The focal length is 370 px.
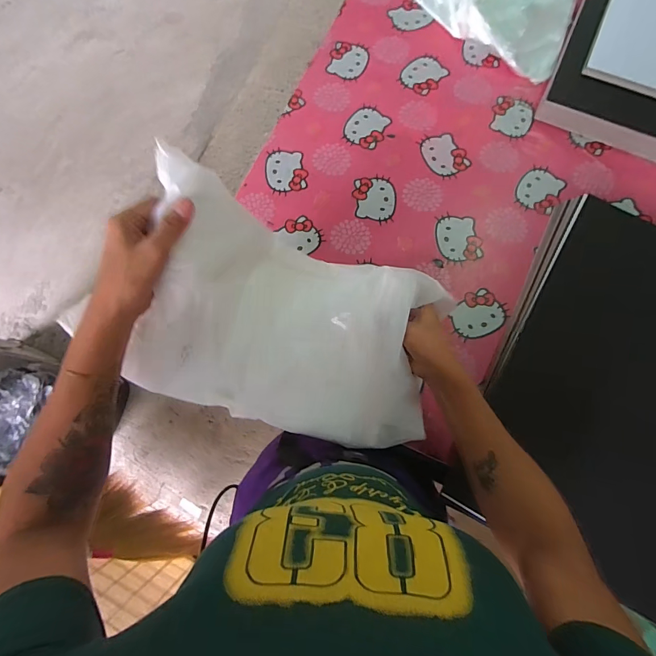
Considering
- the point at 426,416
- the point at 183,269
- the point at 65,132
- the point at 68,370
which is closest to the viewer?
the point at 68,370

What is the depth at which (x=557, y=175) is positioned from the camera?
2.094 feet

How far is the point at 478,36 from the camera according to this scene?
67.3cm

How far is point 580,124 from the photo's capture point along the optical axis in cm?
65.4

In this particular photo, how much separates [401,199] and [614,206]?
0.351m

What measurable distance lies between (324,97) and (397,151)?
0.587 feet

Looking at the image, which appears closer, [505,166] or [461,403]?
[461,403]

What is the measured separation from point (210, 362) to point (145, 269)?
0.184 m

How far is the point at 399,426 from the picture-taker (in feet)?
1.625

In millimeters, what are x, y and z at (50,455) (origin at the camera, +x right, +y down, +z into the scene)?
(-247, 113, 330)

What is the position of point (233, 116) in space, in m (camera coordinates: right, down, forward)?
(-0.458, -1.025, 1.797)

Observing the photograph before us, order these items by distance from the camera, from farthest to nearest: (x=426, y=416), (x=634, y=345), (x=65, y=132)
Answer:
(x=65, y=132) → (x=634, y=345) → (x=426, y=416)

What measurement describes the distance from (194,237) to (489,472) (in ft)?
1.315

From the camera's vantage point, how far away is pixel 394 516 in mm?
300

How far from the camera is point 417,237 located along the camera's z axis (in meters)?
0.619

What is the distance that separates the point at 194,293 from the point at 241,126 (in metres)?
1.676

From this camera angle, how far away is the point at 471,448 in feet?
1.390

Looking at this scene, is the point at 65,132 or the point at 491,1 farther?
the point at 65,132

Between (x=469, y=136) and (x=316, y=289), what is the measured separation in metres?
0.406

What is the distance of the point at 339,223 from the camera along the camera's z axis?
24.75 inches

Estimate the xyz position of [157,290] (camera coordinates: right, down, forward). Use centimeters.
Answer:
(-17.5, -3.9, 38.1)

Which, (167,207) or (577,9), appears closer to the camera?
(167,207)

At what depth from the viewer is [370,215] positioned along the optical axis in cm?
63.0
